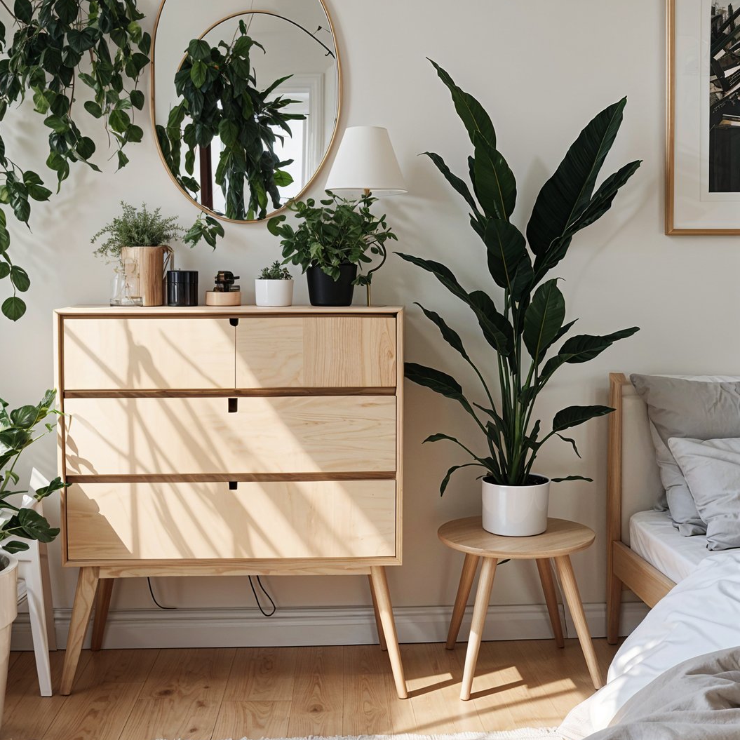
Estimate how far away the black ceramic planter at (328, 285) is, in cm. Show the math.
Opposite edges: (306, 277), (356, 277)
Physical size ≈ 14.9 cm
Size in pixels = 356 - 306 = 50 px
Focal length ≈ 870 px
Distance = focal length × physical size / size in pixels = 870 × 14.9 / 50 = 259.3 cm
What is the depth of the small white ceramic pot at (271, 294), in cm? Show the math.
Opposite edges: (255, 293), (293, 293)
Physical size ≈ 11.5 cm
Size in pixels = 293 - 255 = 38 px
Distance = focal length × physical size / size in pixels = 870 × 11.5 / 38 = 263.3 cm
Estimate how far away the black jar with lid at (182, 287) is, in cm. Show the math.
Opposite edges: (181, 269), (181, 306)
Physical size ≈ 11.2 cm
Size in pixels = 306 - 269 = 37 px
Distance = focal length × physical size / size in pixels = 870 × 11.2 / 37 = 263.4 cm
